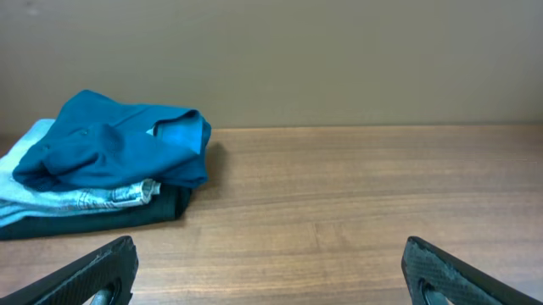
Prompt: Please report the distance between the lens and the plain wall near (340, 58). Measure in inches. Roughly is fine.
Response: 21 in, roughly.

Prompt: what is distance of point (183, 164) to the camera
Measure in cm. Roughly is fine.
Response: The depth is 39 cm.

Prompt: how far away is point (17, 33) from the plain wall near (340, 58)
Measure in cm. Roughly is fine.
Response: I'd say 58 cm.

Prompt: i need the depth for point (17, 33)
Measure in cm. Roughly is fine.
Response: Maybe 47 cm.

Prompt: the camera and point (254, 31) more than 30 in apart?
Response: Nope.

